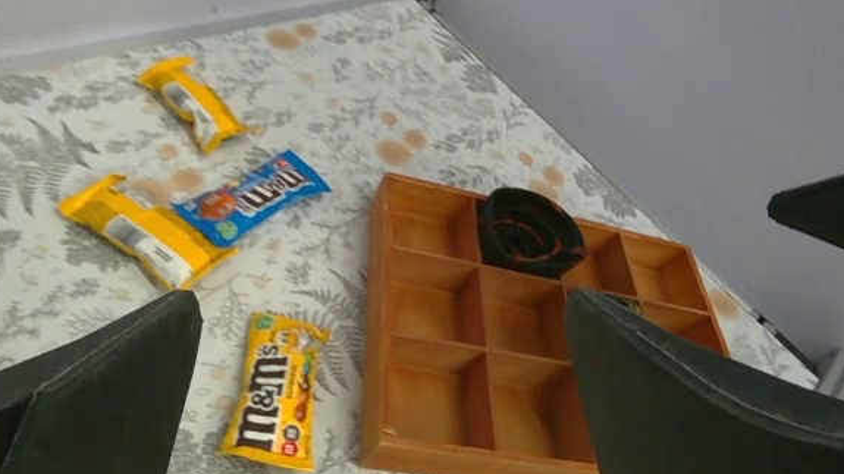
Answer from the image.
Vertically in the frame, which direction is the wooden tray at (474, 416) from the blue candy bag at (232, 209): down or up?
down

Which side of the image should the blue candy bag at (232, 209) move toward to become horizontally centred?
right

Would moving the gripper ahead by 50 cm carry its fingertips past the blue candy bag at (232, 209)?
Yes.

Does steering the gripper right carry it toward the wooden tray at (474, 416)?
Yes.

